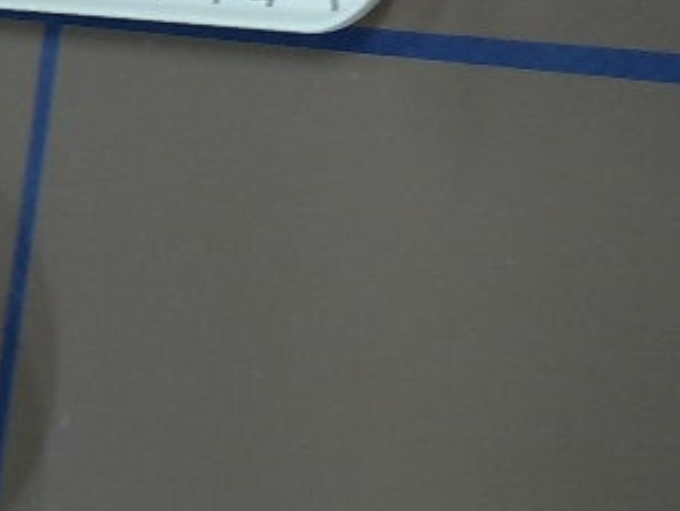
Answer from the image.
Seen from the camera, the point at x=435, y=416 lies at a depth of 374 mm.
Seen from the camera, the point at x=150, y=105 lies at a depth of 437 mm.
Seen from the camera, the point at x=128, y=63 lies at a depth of 443 mm.
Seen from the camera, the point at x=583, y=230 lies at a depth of 347 mm.
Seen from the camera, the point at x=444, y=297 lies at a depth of 372 mm.
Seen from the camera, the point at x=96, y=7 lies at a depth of 440 mm.
